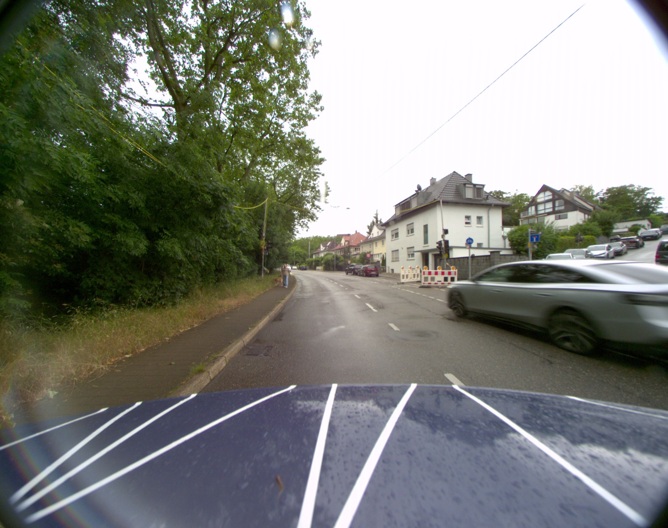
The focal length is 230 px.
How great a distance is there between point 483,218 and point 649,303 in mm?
25671

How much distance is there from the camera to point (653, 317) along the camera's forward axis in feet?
9.20

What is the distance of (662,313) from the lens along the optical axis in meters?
2.74

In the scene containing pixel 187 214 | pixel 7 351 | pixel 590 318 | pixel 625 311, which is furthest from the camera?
pixel 187 214

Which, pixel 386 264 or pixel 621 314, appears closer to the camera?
pixel 621 314

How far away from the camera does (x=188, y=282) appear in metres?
7.31

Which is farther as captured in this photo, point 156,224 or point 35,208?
point 156,224

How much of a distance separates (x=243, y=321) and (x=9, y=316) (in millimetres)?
4000

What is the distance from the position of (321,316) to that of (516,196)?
86724 millimetres

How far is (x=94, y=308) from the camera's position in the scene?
459 cm

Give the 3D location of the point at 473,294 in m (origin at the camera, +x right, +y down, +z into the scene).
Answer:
(3.47, 0.70, 5.89)

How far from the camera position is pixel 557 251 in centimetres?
2203

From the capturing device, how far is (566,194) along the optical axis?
54429 millimetres

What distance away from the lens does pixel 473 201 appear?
24.1 meters

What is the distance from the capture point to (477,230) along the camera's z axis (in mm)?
24716

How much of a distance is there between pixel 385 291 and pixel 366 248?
47.5 m

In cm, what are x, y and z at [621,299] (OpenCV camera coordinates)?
(387, 44, 318)

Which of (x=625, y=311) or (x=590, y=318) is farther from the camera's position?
(x=590, y=318)

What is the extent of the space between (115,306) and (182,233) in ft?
7.71

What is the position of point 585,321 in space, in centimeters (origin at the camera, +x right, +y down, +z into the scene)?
(366, 81, 343)

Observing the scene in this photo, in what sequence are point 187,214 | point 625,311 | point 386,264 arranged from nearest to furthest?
point 625,311
point 187,214
point 386,264

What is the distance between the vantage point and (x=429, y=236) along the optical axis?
82.5ft

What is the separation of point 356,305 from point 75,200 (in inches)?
317
